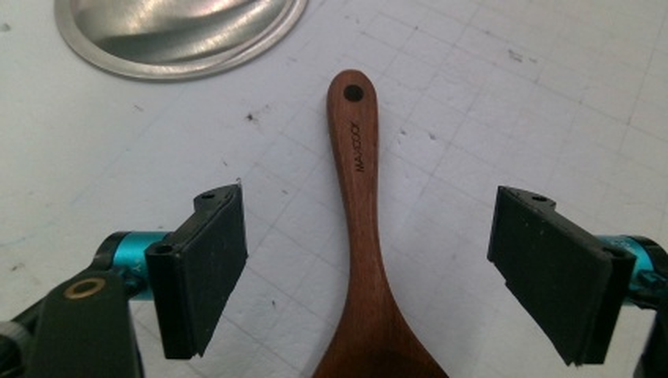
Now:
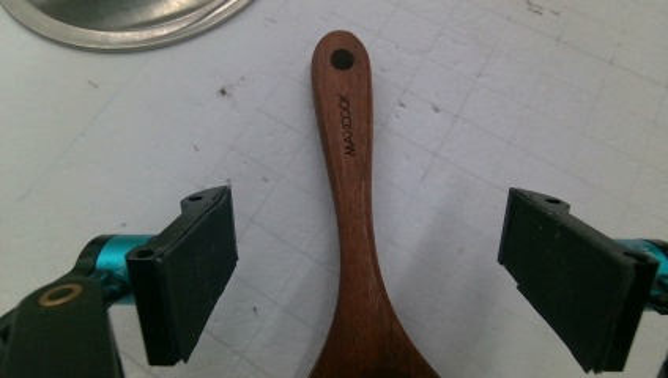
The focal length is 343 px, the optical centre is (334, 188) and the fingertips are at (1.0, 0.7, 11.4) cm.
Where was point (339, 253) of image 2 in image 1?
[349, 255]
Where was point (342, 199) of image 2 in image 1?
[352, 208]
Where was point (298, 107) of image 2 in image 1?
[314, 132]
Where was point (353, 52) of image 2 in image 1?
[363, 87]
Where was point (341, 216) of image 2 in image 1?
[351, 222]
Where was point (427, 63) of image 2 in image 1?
[425, 99]
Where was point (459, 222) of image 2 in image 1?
[452, 233]
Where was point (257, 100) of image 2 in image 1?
[279, 124]
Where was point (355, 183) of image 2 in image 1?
[364, 194]
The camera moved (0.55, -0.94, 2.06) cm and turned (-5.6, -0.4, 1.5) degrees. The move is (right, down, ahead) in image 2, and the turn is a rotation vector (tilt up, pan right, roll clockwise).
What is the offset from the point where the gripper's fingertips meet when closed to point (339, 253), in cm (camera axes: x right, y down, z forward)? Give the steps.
In image 1: (349, 255)
Lens distortion: small
Without the rotation = (349, 255) rotated by (5.6, 0.4, -1.5) degrees = (352, 220)
Shift in y = 220 − 253 = -33 px
Pixels from centre = 220 − 188 = 32 px
Depth = (focal length × move down − pixels from centre × move ahead) ÷ shift = (343 × (-0.94) − 32 × 2.06) ÷ (-33) = (-322.42 − 65.92) ÷ (-33) = -388.34 ÷ (-33) = 11.8 cm
Right of the camera = (x − centre x) × depth ÷ focal length = (339 − 334) × 11.8 ÷ 343 = 0.2 cm
Down from the camera = (y − centre y) × depth ÷ focal length = (253 − 188) × 11.8 ÷ 343 = 2.2 cm
From the fingertips = (right, down, depth) − fingertips = (0.2, 2.2, 11.8) − (1.0, 0.7, 11.4) = (-0.8, 1.5, 0.4) cm
Would the fingertips close on that exact spot? maybe
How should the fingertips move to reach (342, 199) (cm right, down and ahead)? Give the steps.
In image 1: (352, 208)
Lens distortion: small
Without the rotation = (352, 208) rotated by (5.6, 0.4, -1.5) degrees = (354, 174)
Shift in y = 174 − 199 = -25 px
Pixels from centre = 174 − 188 = -14 px
Depth = (focal length × move down − pixels from centre × move ahead) ÷ shift = (343 × (-0.94) − (-14) × 2.06) ÷ (-25) = (-322.42 − (-28.84)) ÷ (-25) = -293.58 ÷ (-25) = 11.7 cm
Right of the camera = (x − centre x) × depth ÷ focal length = (342 − 334) × 11.7 ÷ 343 = 0.3 cm
Down from the camera = (y − centre y) × depth ÷ focal length = (199 − 188) × 11.7 ÷ 343 = 0.4 cm
From the fingertips = (right, down, depth) − fingertips = (0.3, 0.4, 11.7) − (1.0, 0.7, 11.4) = (-0.7, -0.3, 0.3) cm
Would the fingertips close on that exact spot? yes
